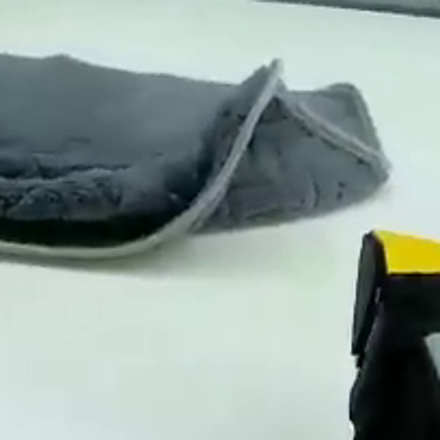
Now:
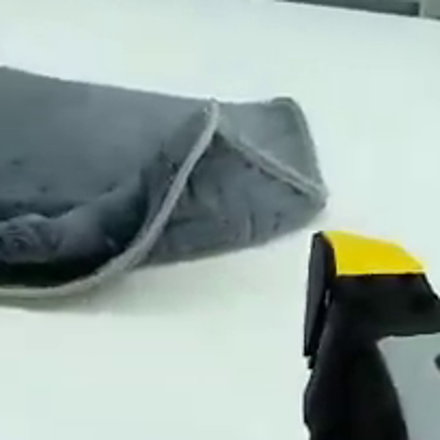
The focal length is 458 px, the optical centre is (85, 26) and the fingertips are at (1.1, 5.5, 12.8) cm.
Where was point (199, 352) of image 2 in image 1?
[262, 315]
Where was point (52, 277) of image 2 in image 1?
[112, 236]
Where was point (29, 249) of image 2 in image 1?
[89, 202]
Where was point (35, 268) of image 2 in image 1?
[94, 226]
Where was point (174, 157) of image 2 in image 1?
[237, 111]
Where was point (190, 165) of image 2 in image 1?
[252, 123]
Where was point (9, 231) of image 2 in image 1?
[67, 186]
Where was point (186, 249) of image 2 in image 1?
[248, 214]
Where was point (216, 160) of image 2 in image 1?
[276, 126]
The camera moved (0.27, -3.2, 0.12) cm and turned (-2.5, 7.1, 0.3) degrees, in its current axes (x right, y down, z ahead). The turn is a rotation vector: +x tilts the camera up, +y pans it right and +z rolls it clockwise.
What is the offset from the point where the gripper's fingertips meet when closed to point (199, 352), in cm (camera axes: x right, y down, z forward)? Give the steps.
Same point in image 1: (262, 315)
Lens distortion: too large to triangulate
Depth by eye ≈ 15.2 cm
Right of the camera ≈ 4.8 cm
Down from the camera ≈ 13.7 cm
From the fingertips = (right, down, depth) - fingertips = (4.8, 13.7, 15.2) - (1.1, 5.5, 12.8) = (3.7, 8.2, 2.4) cm
Would the fingertips close on that exact spot? no
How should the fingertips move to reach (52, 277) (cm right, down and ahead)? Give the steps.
Same point in image 1: (112, 236)
Lens distortion: too large to triangulate
Depth by eye ≈ 19.0 cm
Right of the camera ≈ -1.5 cm
Down from the camera ≈ 11.7 cm
From the fingertips = (right, down, depth) - fingertips = (-1.5, 11.7, 19.0) - (1.1, 5.5, 12.8) = (-2.6, 6.2, 6.2) cm
Would the fingertips close on that exact spot? no
